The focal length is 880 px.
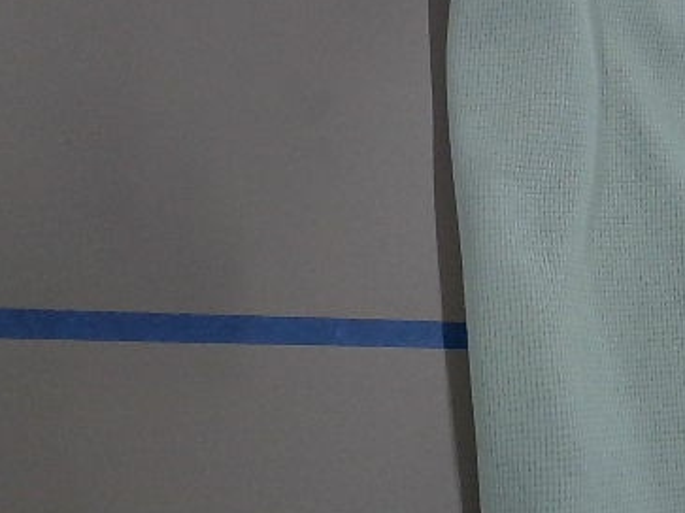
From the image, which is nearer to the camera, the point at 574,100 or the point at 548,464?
the point at 548,464

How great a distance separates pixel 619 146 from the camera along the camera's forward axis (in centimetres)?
34.6

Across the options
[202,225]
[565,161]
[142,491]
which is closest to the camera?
[142,491]

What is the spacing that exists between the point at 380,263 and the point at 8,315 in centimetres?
12.5

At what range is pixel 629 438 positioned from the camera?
315 millimetres

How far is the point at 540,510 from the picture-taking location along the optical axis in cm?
30.5

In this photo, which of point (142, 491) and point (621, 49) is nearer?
point (142, 491)

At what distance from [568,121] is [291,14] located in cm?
11.8

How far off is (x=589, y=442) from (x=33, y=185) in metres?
0.214

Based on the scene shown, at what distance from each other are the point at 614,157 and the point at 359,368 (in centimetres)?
13.4

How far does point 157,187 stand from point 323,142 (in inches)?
2.44

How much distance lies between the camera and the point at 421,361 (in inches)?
12.46

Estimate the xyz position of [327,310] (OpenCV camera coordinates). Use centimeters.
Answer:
(-0.5, 1.9, 31.6)

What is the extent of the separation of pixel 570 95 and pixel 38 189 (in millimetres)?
204

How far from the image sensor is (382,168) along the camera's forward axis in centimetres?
33.1

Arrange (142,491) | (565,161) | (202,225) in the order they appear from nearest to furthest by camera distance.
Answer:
(142,491), (202,225), (565,161)

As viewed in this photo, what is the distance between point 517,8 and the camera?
350 mm

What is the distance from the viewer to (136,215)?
0.315m

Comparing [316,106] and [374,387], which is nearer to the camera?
[374,387]

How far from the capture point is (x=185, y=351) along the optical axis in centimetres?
30.6

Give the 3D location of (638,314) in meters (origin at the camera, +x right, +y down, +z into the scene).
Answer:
(0.113, 0.022, 0.328)

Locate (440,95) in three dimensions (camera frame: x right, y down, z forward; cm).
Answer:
(3.9, -6.4, 34.3)

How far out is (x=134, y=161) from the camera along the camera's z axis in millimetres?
319
